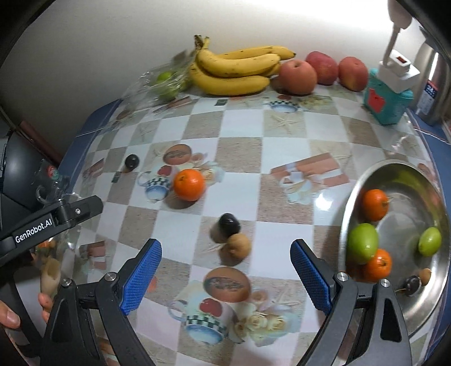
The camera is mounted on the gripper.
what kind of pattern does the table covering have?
it has a checkered pattern with printed pictures of cups and fruit on it.
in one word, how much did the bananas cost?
unknown
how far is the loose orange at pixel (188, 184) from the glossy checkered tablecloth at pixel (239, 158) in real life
80 mm or so.
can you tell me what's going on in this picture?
black gripper jaws with blue pads reach over a table covered in a patterned cloth, with fruit scattered on it, a metal bowl of more fruit on the right, and bananas and reddish apples at the back.
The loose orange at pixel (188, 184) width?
Close to 39 mm.
